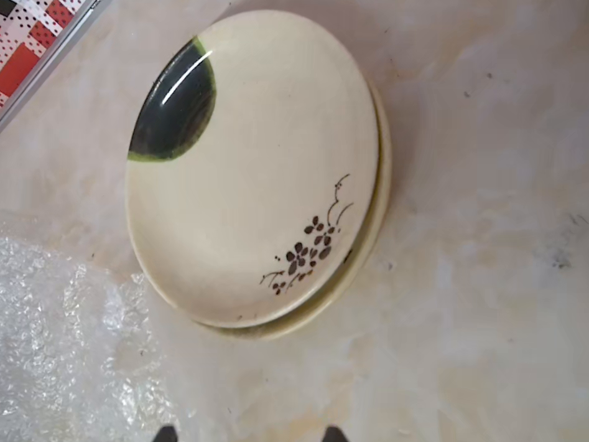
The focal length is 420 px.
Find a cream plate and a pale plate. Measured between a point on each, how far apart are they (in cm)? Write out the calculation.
Cream plate: at (252, 165), depth ~ 23.6 cm
Pale plate: at (298, 318), depth ~ 20.0 cm
Offset across the image ~ 7.5 cm
Depth offset = 23.6 - 20.0 = 3.6 cm
Straight-line distance = sqrt(offset across the image**2 + depth offset**2) = sqrt(7.5**2 + 3.6**2) = 8.3 cm
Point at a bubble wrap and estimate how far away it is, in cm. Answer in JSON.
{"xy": [61, 406], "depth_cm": 30.5}
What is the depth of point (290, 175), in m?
0.220
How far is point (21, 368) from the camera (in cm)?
33.8
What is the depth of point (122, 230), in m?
0.300
